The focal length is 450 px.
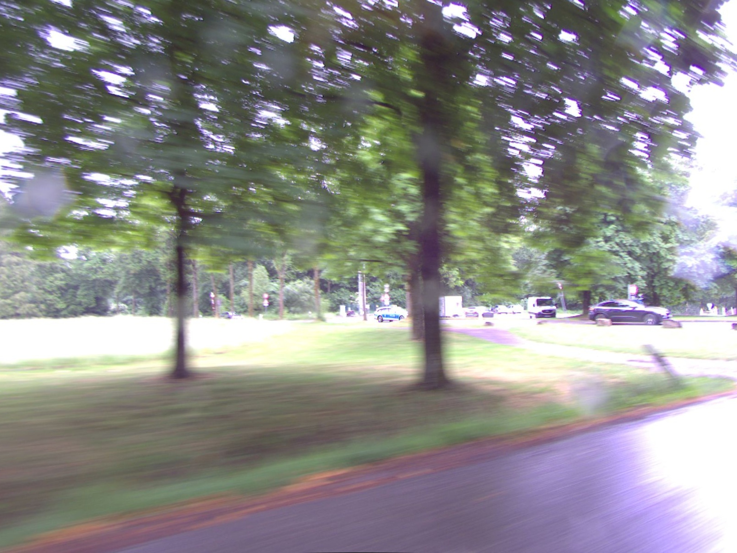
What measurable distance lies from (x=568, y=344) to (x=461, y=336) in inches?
242

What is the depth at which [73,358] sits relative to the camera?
579 inches

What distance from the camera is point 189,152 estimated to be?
4.91m

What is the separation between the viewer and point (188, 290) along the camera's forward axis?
1037cm

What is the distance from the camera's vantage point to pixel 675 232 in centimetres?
4033

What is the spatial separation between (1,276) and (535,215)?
310 ft

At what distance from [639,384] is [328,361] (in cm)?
781

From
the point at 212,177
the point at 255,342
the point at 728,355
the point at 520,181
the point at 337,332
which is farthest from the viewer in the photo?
the point at 337,332

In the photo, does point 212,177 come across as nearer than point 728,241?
Yes

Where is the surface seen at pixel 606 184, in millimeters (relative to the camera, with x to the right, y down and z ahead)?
(4241, -1574, 8149)

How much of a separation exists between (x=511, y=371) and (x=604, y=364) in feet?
8.63

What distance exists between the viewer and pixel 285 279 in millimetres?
79297

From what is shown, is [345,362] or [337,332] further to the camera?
[337,332]

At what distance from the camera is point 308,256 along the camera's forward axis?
13.5 metres

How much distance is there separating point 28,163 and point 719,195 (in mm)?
51323

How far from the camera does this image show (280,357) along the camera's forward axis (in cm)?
1553

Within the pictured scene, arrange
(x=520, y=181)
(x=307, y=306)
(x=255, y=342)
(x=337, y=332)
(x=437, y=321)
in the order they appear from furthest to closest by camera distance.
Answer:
(x=307, y=306) → (x=337, y=332) → (x=255, y=342) → (x=520, y=181) → (x=437, y=321)

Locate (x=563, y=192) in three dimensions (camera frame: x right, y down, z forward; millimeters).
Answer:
(4017, -1655, 9426)

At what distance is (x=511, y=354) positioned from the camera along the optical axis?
1386 cm

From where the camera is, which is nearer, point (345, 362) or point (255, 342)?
point (345, 362)

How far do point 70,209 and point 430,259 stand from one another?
29.5 feet

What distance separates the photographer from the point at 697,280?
38933mm

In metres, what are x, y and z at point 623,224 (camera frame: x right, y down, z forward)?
(4.63, -0.90, 8.28)
